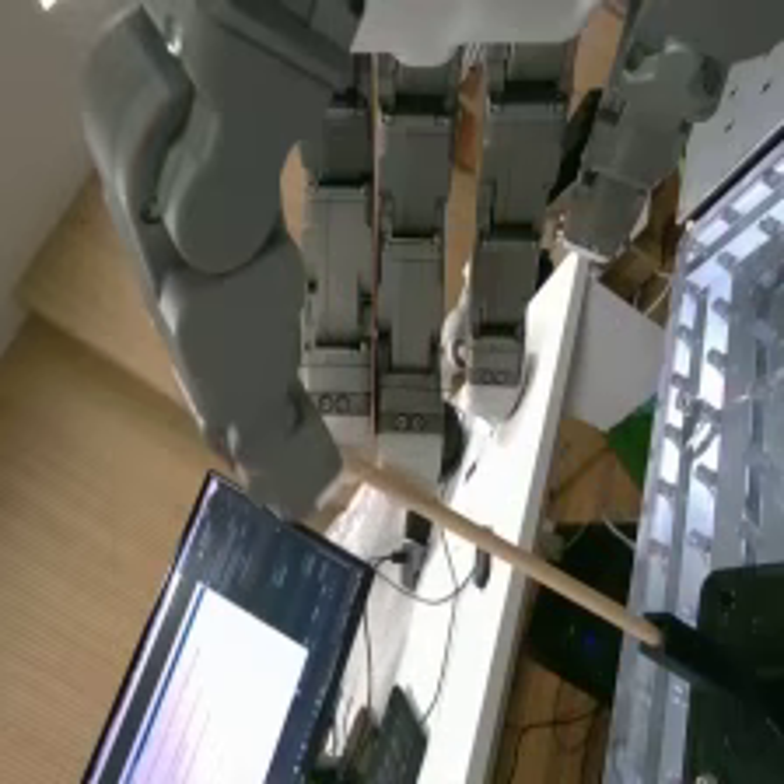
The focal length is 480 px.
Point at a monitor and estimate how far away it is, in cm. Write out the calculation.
Pixel: (229, 649)
Opposite edges: (147, 627), (332, 702)
Size in pixels = sqrt((332 - 147)^2 + (702 - 627)^2) = 200 px
Real size ≈ 32.2 cm
Depth = focal length * real size / size in pixels = 480 * 32.2 / 200 = 77.3 cm
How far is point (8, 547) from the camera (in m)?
2.213
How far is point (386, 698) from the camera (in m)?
0.787
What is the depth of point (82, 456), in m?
2.361
